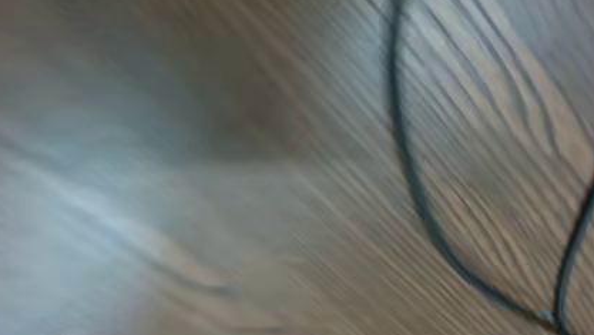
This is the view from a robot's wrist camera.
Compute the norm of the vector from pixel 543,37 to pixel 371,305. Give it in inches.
roughly 5.5 inches
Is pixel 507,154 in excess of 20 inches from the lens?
no
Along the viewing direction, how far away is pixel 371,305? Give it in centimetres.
About 22.8 centimetres.
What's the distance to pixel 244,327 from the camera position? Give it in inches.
Maybe 9.0 inches.
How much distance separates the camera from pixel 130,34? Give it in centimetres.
The camera is 16.7 centimetres from pixel 130,34.
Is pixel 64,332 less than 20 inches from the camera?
yes
